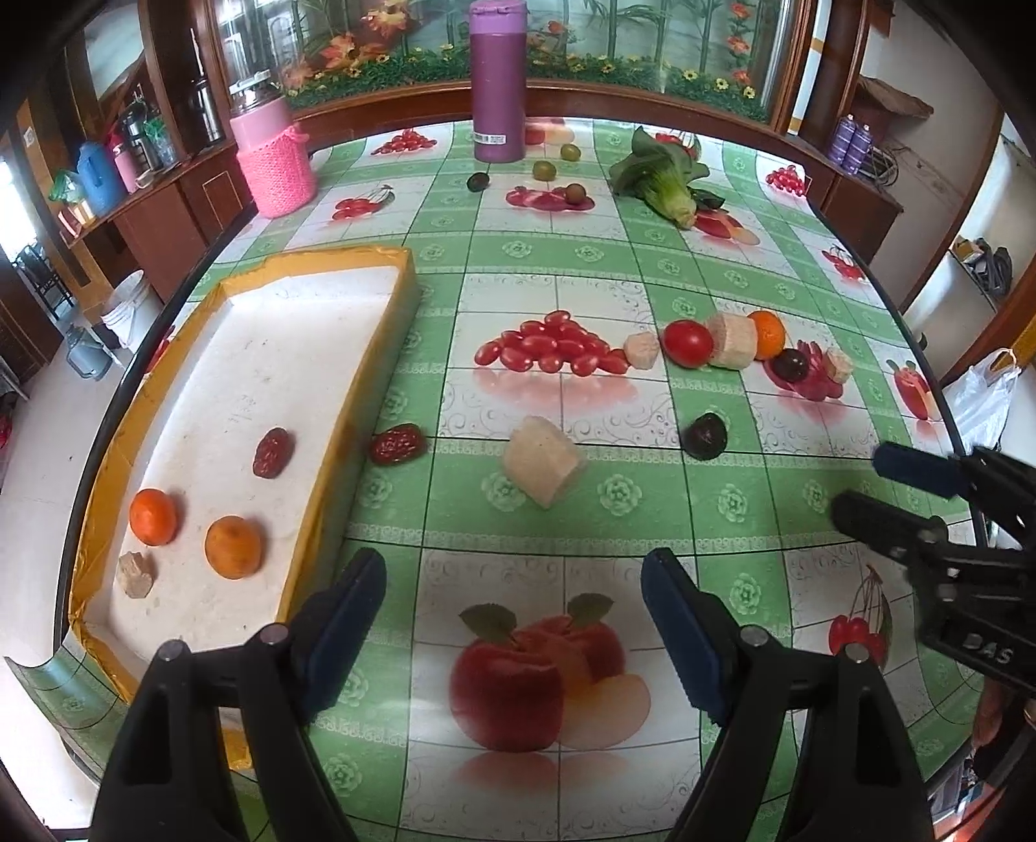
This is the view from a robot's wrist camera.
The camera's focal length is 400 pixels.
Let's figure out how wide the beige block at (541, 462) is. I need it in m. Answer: 0.034 m
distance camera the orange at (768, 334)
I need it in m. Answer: 0.219 m
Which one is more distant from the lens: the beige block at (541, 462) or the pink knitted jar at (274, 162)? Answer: the pink knitted jar
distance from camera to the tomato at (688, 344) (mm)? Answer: 216 mm
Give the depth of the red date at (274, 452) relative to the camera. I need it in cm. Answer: 18.9 cm
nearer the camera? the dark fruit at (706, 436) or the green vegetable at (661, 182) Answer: the dark fruit
